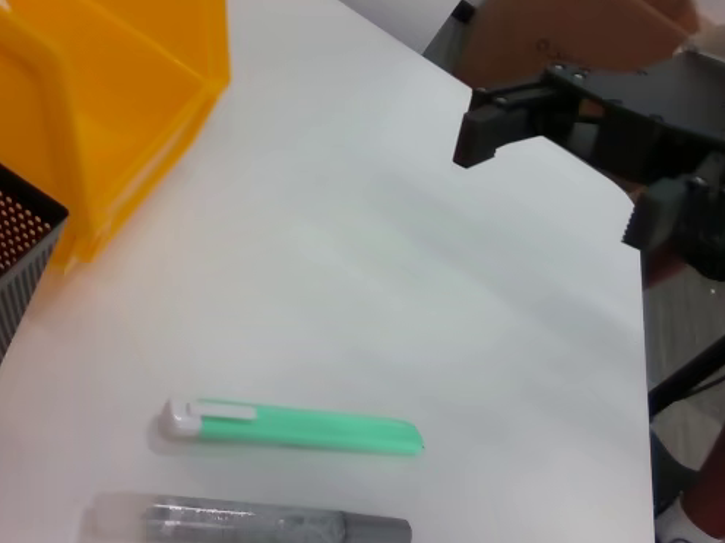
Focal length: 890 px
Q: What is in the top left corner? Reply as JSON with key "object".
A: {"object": "yellow-orange plastic container"}
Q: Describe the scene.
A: A white tabletop holds a slim green item with a white end and, below it, a grey and clear cylindrical item. A yellow-orange plastic container and a dark mesh-like object sit at the left. Black gripper parts reach in from the right, with a cardboard-brown object beyond the table.
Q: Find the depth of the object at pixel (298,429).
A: 372 mm.
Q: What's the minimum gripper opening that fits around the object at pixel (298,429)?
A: 16 mm.
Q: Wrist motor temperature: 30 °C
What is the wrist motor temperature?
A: The wrist motor temperature is 30 °C.
